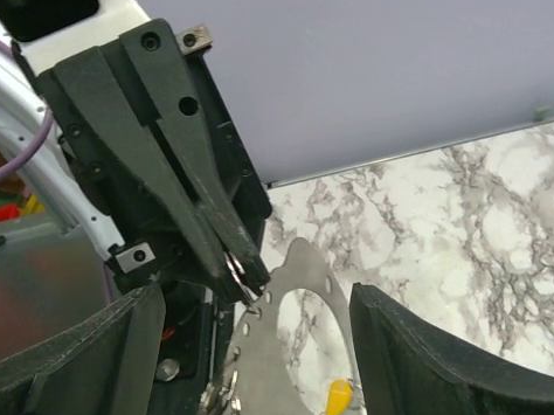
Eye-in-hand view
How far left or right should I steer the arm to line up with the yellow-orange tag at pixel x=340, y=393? 7.4 cm right
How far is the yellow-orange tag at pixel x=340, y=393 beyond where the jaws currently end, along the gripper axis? around 9.2 cm
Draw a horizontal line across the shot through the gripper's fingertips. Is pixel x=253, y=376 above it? no
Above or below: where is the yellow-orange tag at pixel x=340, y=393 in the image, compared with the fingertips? below
